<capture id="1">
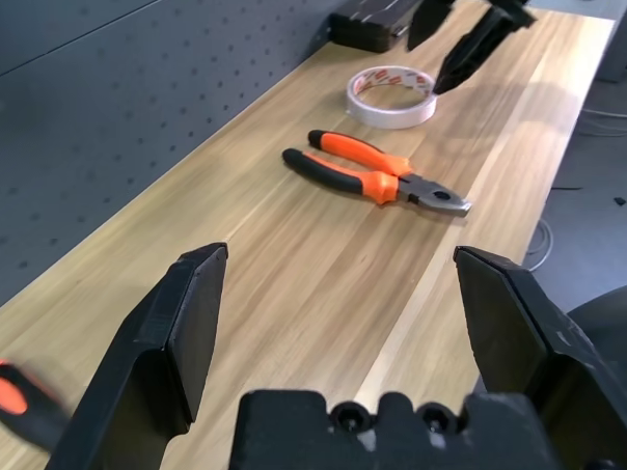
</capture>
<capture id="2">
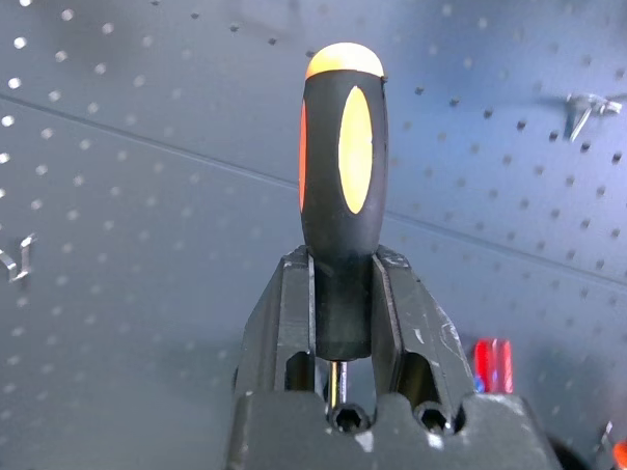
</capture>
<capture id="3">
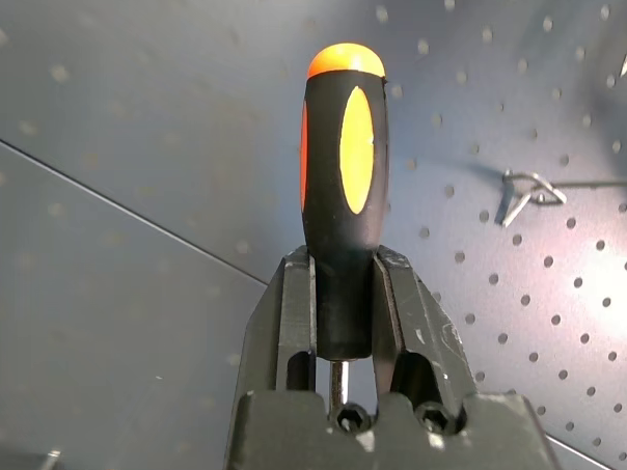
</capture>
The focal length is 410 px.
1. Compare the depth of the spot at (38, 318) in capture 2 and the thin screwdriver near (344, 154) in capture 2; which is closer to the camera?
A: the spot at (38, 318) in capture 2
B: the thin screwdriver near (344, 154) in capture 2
B
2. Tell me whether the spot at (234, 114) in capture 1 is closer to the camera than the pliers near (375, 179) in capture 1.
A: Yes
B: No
B
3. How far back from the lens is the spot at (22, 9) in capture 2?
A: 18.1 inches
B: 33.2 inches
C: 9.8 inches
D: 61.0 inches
C
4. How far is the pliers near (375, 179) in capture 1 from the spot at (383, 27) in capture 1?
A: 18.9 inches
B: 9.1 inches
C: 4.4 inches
B
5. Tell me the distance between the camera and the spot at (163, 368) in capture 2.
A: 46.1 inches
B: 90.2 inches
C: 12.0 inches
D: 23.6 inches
C
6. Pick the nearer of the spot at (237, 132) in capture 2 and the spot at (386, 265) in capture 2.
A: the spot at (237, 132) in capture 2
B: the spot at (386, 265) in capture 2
B
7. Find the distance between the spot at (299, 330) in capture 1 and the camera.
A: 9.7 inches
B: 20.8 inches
A
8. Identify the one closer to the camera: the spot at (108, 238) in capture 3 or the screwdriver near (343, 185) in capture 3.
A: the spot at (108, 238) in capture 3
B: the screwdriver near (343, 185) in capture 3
B
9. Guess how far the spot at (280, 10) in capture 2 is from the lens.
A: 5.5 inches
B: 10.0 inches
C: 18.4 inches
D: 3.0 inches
B
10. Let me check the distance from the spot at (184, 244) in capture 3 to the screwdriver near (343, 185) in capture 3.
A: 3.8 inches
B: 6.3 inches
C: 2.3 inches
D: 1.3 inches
A
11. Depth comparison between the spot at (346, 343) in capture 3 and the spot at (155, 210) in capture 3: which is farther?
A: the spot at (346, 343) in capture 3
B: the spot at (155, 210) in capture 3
B
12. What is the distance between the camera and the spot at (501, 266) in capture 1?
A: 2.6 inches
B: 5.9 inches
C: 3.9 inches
C
